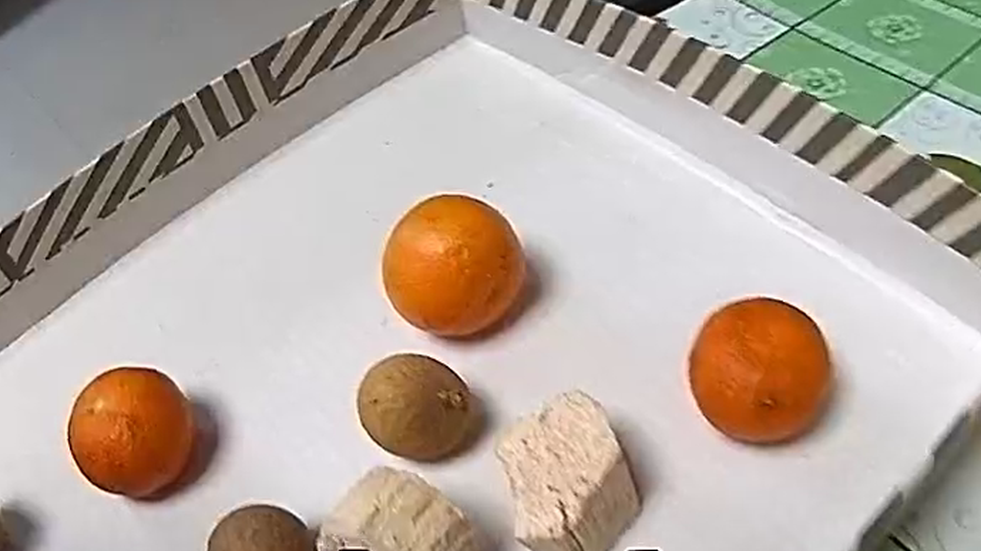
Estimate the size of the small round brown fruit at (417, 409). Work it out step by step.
Real size ≈ 2.7 cm
Endpoints: (373, 365), (458, 451)
Apparent size = √((458 − 373)² + (451 − 365)²) = 121 px
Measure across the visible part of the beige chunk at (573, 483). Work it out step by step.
Real size ≈ 2.4 cm
Endpoints: (514, 507), (625, 462)
Apparent size = √((625 − 514)² + (507 − 462)²) = 120 px
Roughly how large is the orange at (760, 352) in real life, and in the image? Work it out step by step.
Real size ≈ 3.0 cm
Endpoints: (760, 298), (760, 443)
Apparent size = 443 − 298 = 145 px
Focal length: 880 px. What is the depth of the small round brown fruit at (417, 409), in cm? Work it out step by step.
Distance = focal length × real size ÷ apparent size = 880 × 2.7 ÷ 121 = 19.6 cm
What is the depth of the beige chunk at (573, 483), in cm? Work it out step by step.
Distance = focal length × real size ÷ apparent size = 880 × 2.4 ÷ 120 = 17.6 cm
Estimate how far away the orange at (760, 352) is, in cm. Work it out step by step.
Distance = focal length × real size ÷ apparent size = 880 × 3.0 ÷ 145 = 18.2 cm
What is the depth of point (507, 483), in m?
0.192
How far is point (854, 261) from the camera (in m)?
0.205
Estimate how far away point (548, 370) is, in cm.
20.9
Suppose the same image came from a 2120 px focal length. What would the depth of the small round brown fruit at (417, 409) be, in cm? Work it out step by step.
Distance = focal length × real size ÷ apparent size = 2120 × 2.7 ÷ 121 = 47.3 cm
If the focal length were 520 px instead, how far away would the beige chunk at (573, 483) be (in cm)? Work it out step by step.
Distance = focal length × real size ÷ apparent size = 520 × 2.4 ÷ 120 = 10.4 cm
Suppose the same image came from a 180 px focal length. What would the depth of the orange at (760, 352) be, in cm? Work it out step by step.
Distance = focal length × real size ÷ apparent size = 180 × 3.0 ÷ 145 = 3.7 cm
